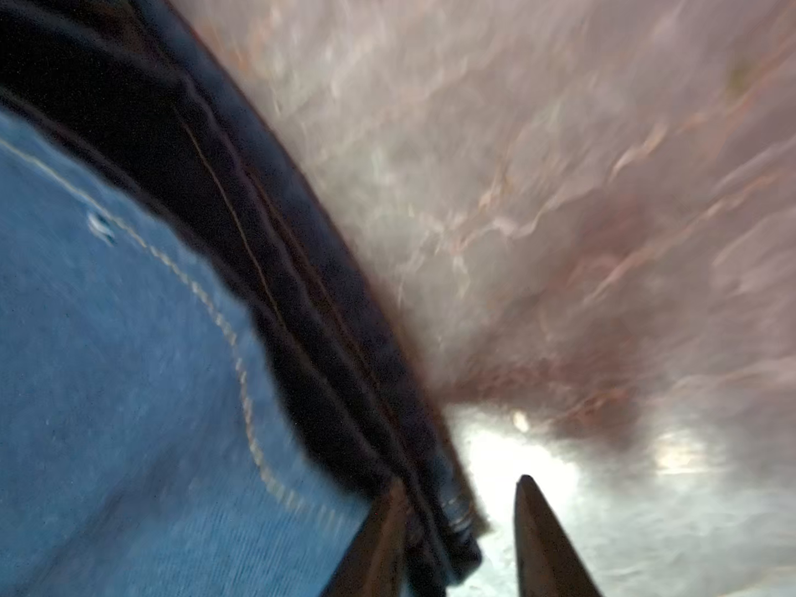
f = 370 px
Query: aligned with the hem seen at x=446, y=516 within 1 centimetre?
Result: no
